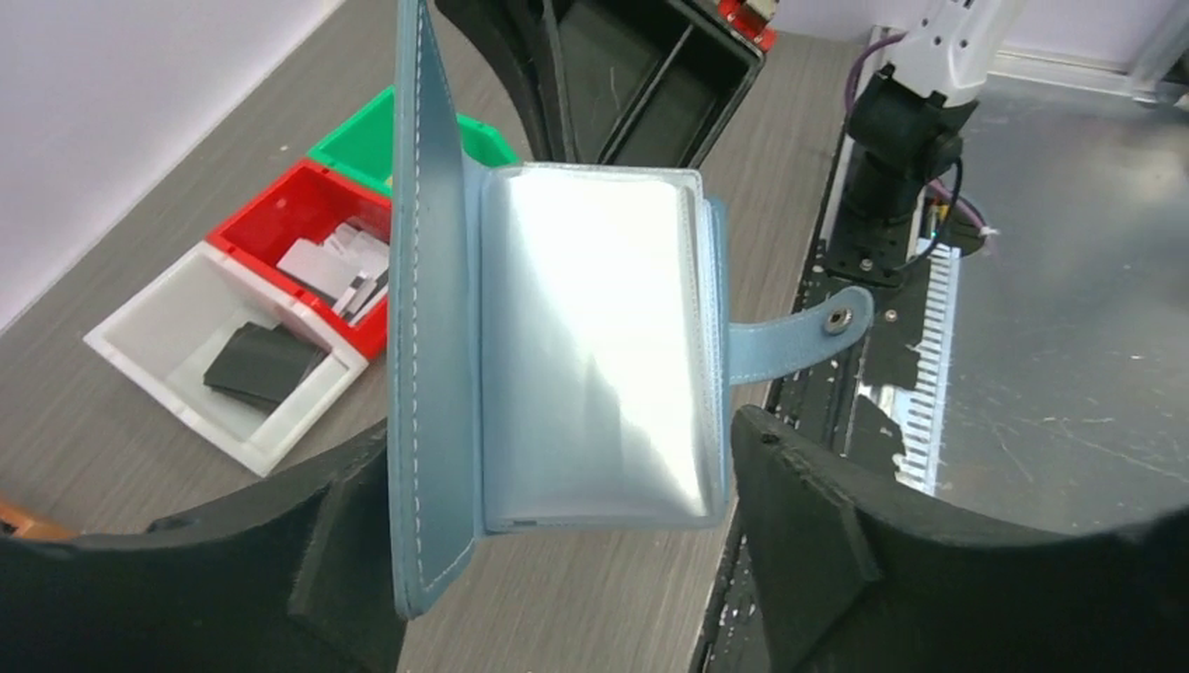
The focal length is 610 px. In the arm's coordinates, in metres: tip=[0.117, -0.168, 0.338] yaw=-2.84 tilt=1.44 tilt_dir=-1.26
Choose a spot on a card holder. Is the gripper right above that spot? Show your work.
Card holder: at (571, 354)
Going straight down, the gripper lands at: (584, 412)
Error right in the image ≈ -0.003 m
Error up in the image ≈ 0.014 m
Image right, in the arm's axes = (cos(yaw), sin(yaw)) = (cos(-2.84), sin(-2.84)) = (-0.955, -0.297)
Image up, in the arm's axes = (-sin(yaw), cos(yaw)) = (0.297, -0.955)
Move = error right × image right + error up × image up = -0.003 × (-0.955, -0.297) + 0.014 × (0.297, -0.955) = (0.007, -0.012) m
Target = tip + move = (0.117, -0.168) + (0.007, -0.012) = (0.124, -0.180) m
Length of the move = √(0.007² + (-0.012)²) = 0.014 m
Lined up (within 0.02 m)? 0.014 < 0.02, so yes
